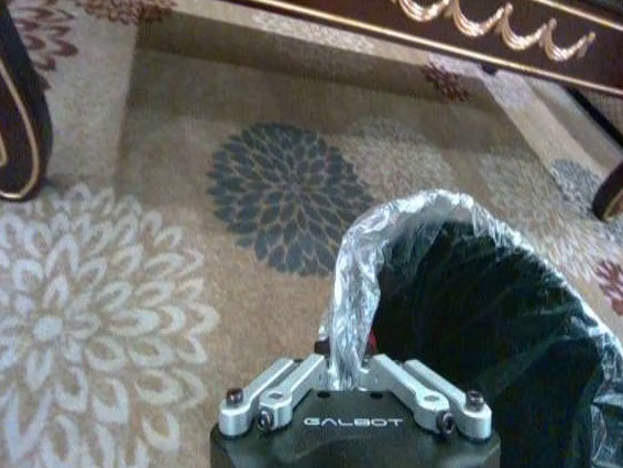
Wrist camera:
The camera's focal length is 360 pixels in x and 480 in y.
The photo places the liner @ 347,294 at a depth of 18 cm.
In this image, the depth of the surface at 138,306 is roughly 55 cm.
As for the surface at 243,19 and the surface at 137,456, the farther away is the surface at 243,19.
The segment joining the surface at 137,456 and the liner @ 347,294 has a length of 40 cm.
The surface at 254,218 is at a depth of 71 cm.
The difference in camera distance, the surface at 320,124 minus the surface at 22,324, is 45 cm.
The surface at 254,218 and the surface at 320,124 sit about 33 cm from each other.
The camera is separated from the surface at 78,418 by 45 cm.
